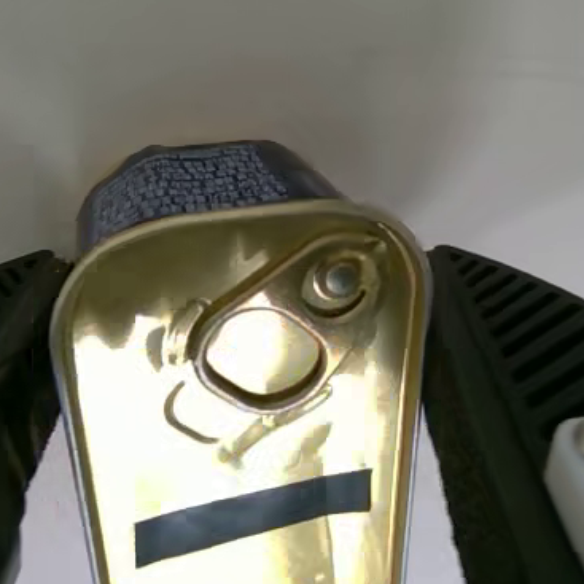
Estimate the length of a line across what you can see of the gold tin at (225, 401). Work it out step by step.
True span ≈ 5.5 cm
Edge pixels: (62, 401), (416, 401)
Apparent span = 416 − 62 = 354 px
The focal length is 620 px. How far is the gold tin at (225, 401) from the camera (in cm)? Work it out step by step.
Distance from the camera = focal length × true span ÷ apparent span = 620 × 5.5 ÷ 354 = 9.6 cm
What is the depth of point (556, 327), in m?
0.091
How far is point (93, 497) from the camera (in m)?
0.096
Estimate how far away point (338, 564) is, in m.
0.104
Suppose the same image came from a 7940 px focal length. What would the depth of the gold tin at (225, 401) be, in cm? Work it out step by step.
Distance from the camera = focal length × true span ÷ apparent span = 7940 × 5.5 ÷ 354 = 123.4 cm
